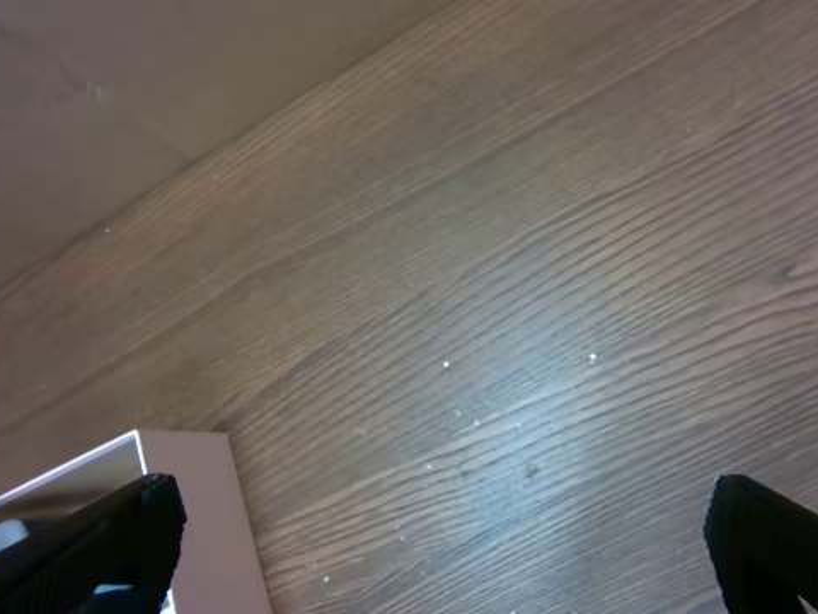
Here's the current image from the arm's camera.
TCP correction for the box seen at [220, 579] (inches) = left by 6.3 / down by 10.9
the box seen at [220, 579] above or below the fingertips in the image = below
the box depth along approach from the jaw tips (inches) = 8.2
